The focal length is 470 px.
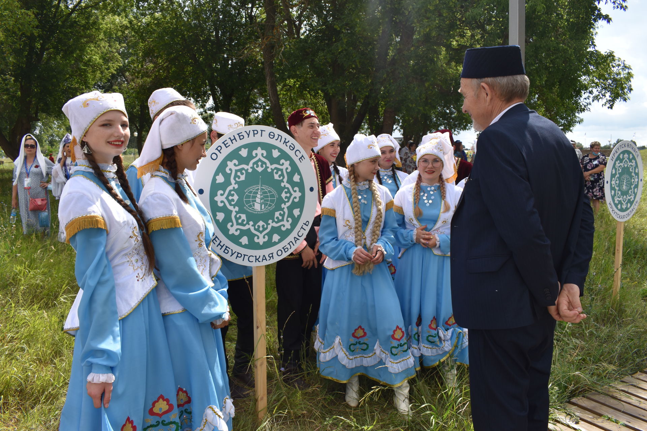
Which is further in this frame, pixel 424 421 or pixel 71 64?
pixel 71 64

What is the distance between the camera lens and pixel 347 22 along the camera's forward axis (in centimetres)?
1181

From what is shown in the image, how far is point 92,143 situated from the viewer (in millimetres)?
2000

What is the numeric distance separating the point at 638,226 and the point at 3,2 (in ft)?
55.1

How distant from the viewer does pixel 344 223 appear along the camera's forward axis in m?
3.32

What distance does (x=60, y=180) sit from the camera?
25.0 feet

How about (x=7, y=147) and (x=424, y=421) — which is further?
(x=7, y=147)

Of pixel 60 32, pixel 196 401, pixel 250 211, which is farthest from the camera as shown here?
pixel 60 32

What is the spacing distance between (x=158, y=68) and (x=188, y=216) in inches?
693

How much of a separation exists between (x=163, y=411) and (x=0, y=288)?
3.81 meters

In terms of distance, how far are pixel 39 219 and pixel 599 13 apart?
13.2 m

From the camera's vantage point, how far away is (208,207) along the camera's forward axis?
8.50ft

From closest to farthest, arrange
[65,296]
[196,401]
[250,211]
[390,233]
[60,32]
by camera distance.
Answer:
[196,401]
[250,211]
[390,233]
[65,296]
[60,32]

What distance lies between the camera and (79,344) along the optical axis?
6.29ft

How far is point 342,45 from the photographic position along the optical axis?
11.8m

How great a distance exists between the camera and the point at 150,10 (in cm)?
1781

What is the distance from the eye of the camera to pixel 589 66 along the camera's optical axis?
41.9ft

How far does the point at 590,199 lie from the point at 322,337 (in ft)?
36.8

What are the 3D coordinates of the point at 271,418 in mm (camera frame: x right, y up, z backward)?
(-316, -1225, -2848)

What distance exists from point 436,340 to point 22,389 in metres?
2.90

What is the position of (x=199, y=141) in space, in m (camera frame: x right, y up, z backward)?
(-0.59, 0.35, -2.26)

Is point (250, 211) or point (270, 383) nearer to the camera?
point (250, 211)

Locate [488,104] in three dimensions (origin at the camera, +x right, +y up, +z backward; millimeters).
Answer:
(720, 485, -2062)
